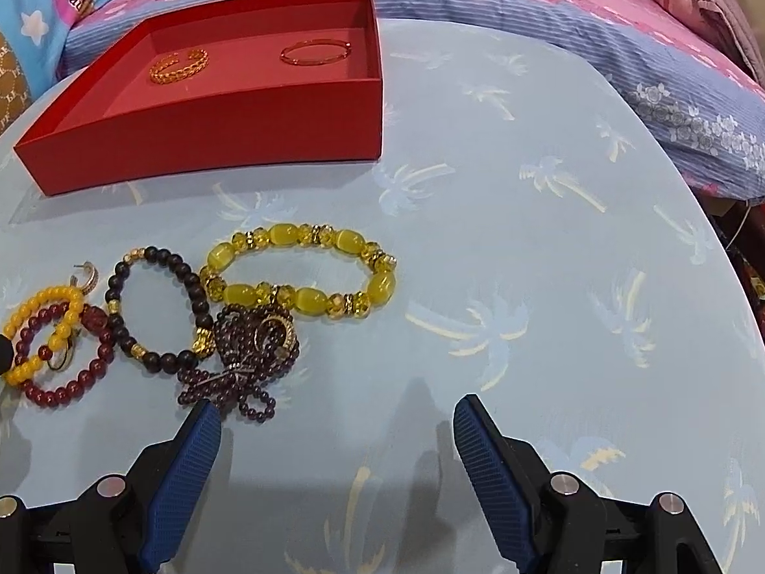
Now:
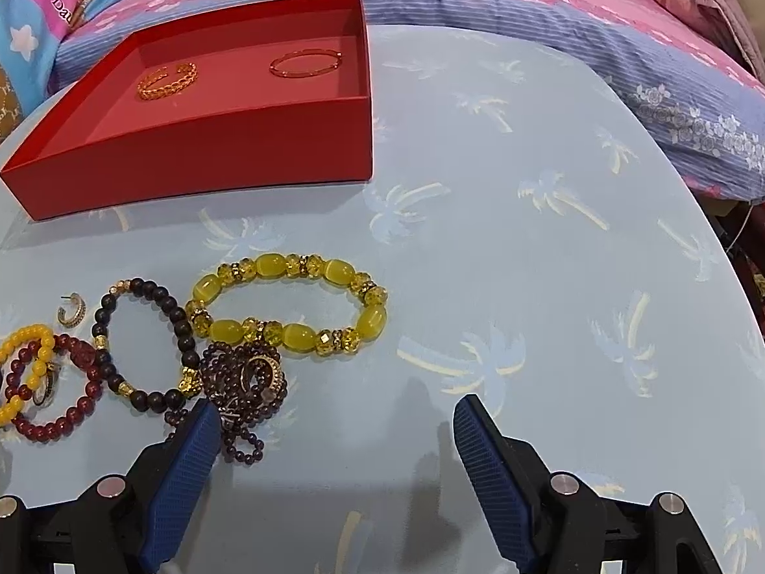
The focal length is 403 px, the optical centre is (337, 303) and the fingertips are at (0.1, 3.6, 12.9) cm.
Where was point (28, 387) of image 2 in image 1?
[49, 348]
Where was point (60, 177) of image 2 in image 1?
[73, 152]
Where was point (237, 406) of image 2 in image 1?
[251, 363]
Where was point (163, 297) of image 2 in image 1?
[178, 264]
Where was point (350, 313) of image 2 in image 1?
[361, 280]
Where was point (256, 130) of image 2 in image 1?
[272, 108]
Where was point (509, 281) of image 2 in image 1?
[512, 254]
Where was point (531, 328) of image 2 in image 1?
[533, 297]
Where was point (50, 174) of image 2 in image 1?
[64, 150]
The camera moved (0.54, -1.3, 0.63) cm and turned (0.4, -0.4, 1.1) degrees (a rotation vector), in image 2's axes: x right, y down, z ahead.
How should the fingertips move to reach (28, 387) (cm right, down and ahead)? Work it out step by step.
Match in image 1: (49, 348)
Lens distortion: too large to triangulate
Depth ≈ 14.6 cm
Right of the camera ≈ -14.6 cm
Down from the camera ≈ 3.9 cm
Offset = (right, down, depth) − fingertips = (-14.6, 3.9, 14.6) − (0.1, 3.6, 12.9) = (-14.7, 0.3, 1.7) cm
Between the fingers? no
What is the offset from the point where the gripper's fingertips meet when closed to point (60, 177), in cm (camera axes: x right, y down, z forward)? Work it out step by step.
Match in image 1: (73, 152)
Lens distortion: too large to triangulate
Depth ≈ 19.1 cm
Right of the camera ≈ -16.7 cm
Down from the camera ≈ -7.6 cm
Offset = (right, down, depth) − fingertips = (-16.7, -7.6, 19.1) − (0.1, 3.6, 12.9) = (-16.8, -11.2, 6.2) cm
Between the fingers? no
